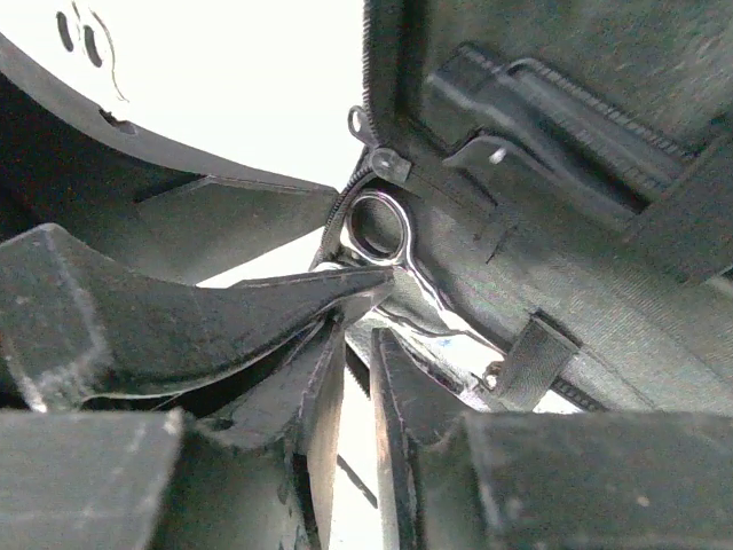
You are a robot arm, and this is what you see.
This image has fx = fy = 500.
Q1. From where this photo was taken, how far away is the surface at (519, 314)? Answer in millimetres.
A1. Close to 149 millimetres.

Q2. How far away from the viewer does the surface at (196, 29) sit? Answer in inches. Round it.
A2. Its depth is about 8 inches.

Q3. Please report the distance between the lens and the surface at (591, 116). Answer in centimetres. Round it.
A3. Roughly 10 centimetres.

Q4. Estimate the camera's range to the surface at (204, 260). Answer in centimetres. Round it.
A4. It's 15 centimetres away.

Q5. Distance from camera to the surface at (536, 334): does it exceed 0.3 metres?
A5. No

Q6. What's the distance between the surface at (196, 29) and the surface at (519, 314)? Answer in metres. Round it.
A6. My estimate is 0.17 metres.

